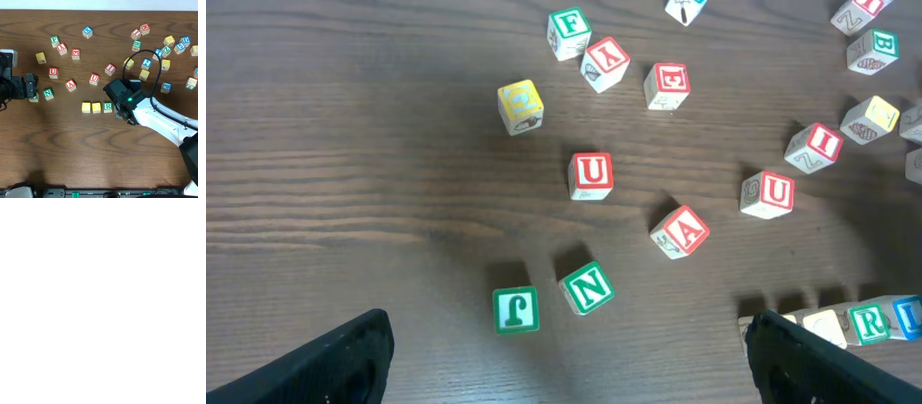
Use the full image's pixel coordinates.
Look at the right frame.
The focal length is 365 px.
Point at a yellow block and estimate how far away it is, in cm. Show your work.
Pixel: (520, 107)
Edges: (512, 83), (529, 130)
Size in pixels = √((529 − 512)² + (130 − 83)²) = 50 px
Actual size ≈ 4.1 cm
Depth = focal length × actual size / size in pixels = 365 × 4.1 / 50 = 29.9 cm
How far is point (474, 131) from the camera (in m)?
0.315
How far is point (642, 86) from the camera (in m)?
0.352
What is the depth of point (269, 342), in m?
0.251
